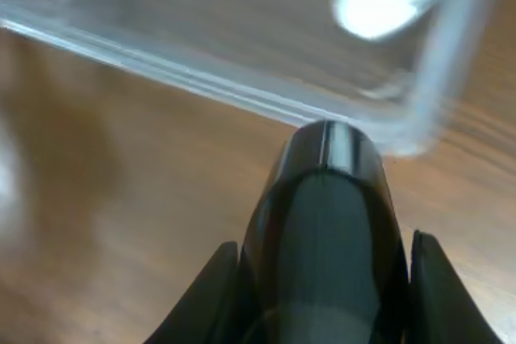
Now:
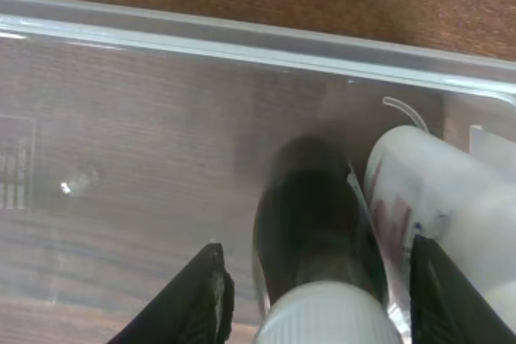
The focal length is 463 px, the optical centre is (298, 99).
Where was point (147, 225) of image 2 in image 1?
[267, 15]
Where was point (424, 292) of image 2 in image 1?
on the gripper
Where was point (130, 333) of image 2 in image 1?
on the gripper
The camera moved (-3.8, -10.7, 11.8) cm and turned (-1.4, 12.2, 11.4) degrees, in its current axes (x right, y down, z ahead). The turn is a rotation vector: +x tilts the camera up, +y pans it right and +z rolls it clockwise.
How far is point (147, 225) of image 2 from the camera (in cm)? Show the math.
Same point in image 1: (267, 15)
Lens distortion: small
With the camera's turn undone = (267, 15) rotated by (1.4, -12.2, -11.4) degrees = (147, 18)
Shift in y = 18 - 225 = -207 px
Pixels from centre = 18 - 99 = -81 px
Depth = (focal length * move down - pixels from centre * move ahead) / shift = (463 * (-10.7) - (-81) * 11.8) / (-207) = (-4954.1 - (-955.8)) / (-207) = -3998.3 / (-207) = 19.3 cm
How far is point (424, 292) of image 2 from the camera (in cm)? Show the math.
Same point in image 1: it moves with the camera, so can't triangulate
Estimated depth: about 7.8 cm
